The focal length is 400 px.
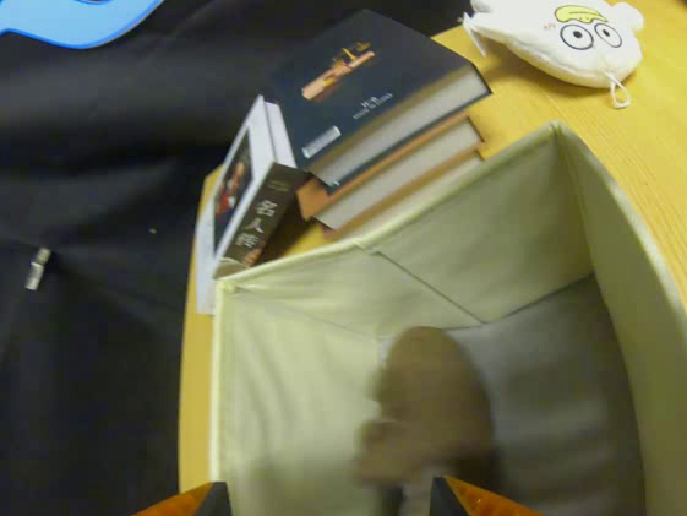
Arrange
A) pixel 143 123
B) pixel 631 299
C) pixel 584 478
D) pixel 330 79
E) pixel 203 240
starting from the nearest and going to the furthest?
pixel 631 299 < pixel 584 478 < pixel 330 79 < pixel 203 240 < pixel 143 123

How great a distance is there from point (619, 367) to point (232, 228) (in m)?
0.384

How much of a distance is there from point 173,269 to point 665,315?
0.984 metres

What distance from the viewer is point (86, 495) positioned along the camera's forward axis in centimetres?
60.9

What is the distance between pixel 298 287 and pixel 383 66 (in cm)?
24.4

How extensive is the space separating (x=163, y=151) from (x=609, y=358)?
818 millimetres

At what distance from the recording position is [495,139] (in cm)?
37.1

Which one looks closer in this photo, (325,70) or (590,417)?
(590,417)

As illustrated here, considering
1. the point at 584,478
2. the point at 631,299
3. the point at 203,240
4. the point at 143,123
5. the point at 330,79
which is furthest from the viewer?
the point at 143,123

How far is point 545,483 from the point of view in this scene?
0.656 ft

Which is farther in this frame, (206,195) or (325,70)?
(206,195)

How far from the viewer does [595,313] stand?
23.1 cm

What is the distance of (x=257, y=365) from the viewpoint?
21.1 centimetres

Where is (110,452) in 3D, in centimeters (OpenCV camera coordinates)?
(-54.7, 49.0, 71.1)

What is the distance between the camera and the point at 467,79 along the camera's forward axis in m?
0.270

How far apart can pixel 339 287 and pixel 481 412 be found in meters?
0.138

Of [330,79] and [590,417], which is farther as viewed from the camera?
[330,79]

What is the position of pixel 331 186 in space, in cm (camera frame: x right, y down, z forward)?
(-1.0, -7.1, 34.6)

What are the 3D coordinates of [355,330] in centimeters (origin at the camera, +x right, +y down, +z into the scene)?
(0.9, 6.0, 28.8)

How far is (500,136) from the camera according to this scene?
0.368 meters

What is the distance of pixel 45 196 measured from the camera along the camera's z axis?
735 millimetres

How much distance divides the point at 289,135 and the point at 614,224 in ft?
0.988

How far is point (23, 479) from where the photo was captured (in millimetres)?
528
